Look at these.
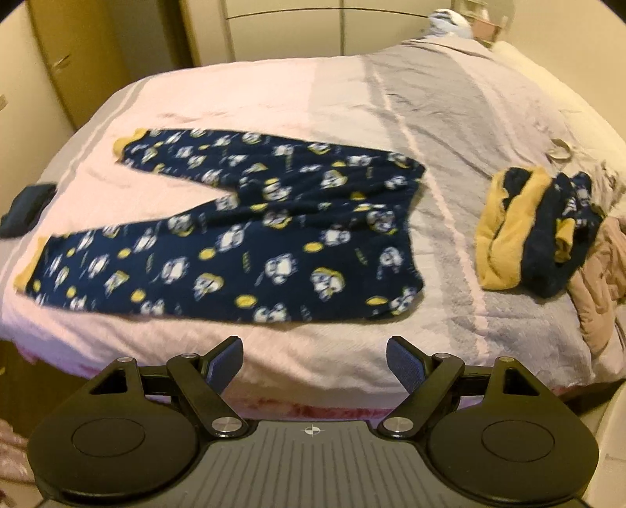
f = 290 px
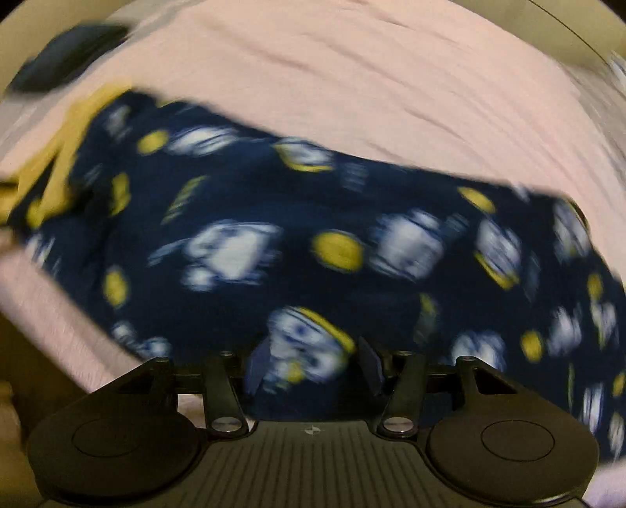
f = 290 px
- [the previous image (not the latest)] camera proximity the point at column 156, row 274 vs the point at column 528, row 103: the point at column 156, row 274
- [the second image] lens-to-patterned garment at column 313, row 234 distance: 0.186 m
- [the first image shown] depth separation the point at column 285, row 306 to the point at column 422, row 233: 0.077 m
